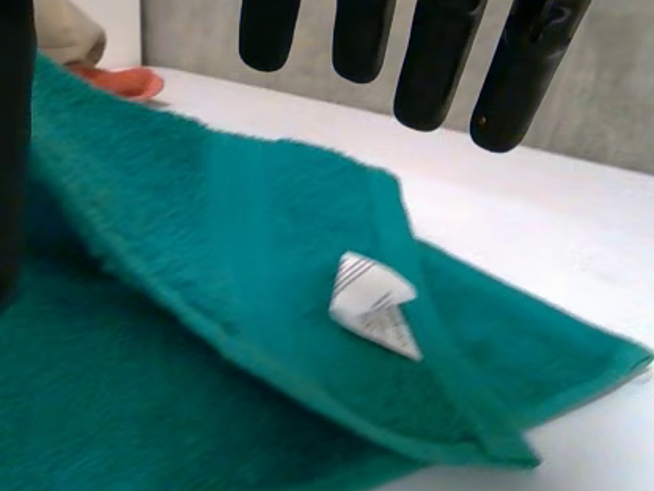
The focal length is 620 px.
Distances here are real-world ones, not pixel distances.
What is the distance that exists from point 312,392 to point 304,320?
4.7 cm

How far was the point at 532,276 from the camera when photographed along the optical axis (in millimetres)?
324

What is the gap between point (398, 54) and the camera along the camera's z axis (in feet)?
2.134

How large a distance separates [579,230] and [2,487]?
1.134ft

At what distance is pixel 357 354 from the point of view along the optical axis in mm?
235

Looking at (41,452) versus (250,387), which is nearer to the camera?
(41,452)

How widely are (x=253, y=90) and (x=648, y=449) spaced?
62.1 cm

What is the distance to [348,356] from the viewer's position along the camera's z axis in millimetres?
233

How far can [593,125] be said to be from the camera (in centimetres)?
56.5

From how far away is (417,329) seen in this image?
0.839 ft

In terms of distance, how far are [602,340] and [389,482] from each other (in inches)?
4.87

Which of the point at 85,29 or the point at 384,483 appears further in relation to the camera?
the point at 85,29

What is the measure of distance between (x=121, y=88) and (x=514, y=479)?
48.4 centimetres

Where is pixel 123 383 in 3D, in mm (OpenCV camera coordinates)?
(-68, 46, 200)

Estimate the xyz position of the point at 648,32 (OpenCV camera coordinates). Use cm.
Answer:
(25.5, -17.1, 52.1)

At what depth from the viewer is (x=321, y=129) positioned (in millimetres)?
584

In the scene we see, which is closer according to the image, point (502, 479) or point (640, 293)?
point (502, 479)

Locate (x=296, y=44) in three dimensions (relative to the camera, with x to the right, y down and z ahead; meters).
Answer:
(-0.036, -0.233, 0.720)

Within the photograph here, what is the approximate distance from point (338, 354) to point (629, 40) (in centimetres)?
43.5

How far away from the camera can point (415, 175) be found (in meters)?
0.470

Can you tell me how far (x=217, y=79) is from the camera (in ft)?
2.617

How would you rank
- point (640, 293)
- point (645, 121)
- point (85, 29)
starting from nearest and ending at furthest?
point (640, 293), point (645, 121), point (85, 29)

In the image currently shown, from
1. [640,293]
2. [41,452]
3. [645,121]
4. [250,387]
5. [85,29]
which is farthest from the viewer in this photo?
[85,29]
